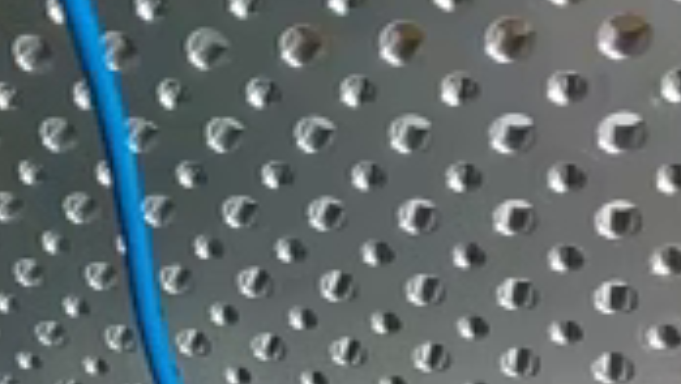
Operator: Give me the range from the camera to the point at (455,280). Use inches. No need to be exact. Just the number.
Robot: 10
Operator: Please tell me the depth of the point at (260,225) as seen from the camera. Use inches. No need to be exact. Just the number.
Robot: 10
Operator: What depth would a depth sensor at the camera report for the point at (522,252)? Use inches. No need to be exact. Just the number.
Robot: 10
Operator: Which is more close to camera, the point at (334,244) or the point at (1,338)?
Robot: point at (334,244)
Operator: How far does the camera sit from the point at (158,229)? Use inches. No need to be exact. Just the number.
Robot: 11
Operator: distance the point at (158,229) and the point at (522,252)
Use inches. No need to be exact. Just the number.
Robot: 3
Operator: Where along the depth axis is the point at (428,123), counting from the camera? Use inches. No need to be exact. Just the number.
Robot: 10
